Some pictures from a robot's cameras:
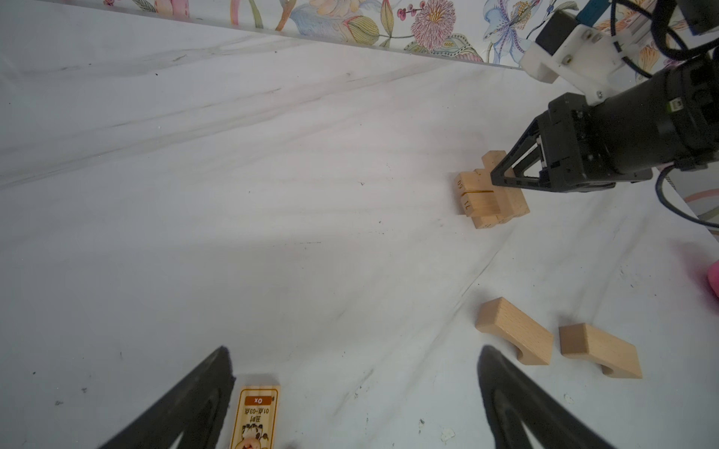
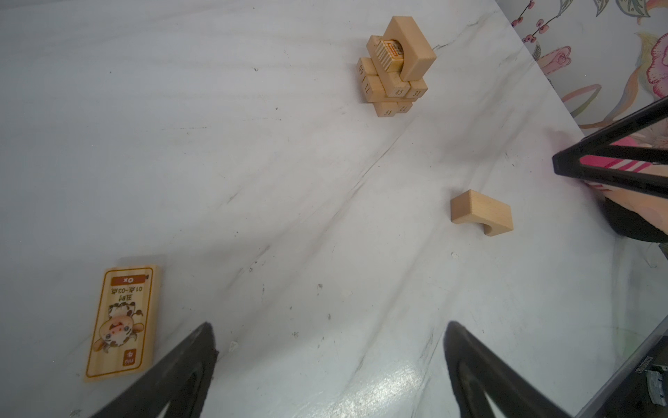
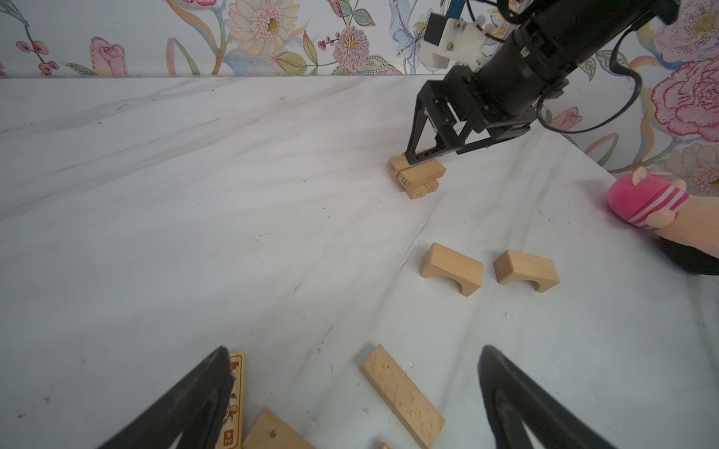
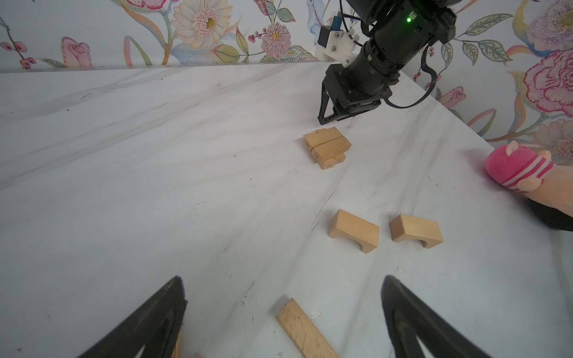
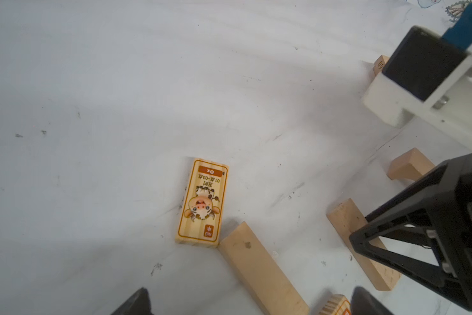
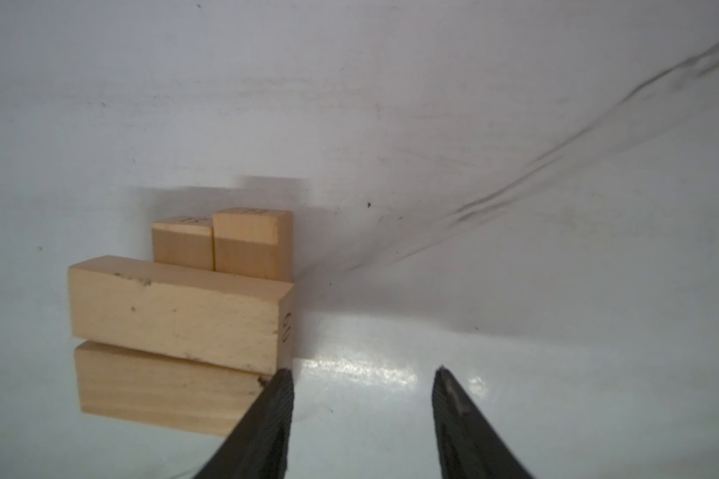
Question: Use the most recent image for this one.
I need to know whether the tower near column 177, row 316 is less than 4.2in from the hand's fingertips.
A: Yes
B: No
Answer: A: Yes

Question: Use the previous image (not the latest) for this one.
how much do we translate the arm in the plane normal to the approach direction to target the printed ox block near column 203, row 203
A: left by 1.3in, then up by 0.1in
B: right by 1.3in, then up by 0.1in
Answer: A: left by 1.3in, then up by 0.1in

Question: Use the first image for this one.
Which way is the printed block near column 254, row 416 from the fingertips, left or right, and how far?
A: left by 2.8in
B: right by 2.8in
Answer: A: left by 2.8in

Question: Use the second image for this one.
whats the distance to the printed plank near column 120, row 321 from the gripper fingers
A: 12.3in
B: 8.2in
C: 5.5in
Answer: C: 5.5in

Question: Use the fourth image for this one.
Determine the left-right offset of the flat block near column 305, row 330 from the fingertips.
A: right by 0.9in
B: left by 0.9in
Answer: A: right by 0.9in

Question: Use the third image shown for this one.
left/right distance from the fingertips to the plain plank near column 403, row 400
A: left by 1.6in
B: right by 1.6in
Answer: B: right by 1.6in

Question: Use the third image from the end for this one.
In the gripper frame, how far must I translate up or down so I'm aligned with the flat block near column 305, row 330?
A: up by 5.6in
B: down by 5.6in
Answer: B: down by 5.6in

